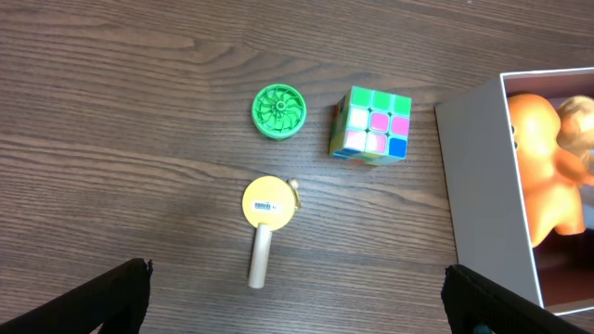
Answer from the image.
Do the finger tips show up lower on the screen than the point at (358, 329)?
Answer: no
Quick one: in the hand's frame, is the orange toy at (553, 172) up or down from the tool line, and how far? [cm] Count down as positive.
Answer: 4.9
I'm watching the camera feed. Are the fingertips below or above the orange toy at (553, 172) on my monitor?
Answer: below
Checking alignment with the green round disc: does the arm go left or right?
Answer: left
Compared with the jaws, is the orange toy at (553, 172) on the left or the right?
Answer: right
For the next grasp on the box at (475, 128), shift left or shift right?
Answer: right
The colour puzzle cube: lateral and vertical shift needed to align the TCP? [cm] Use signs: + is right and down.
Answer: [6.4, -0.1]
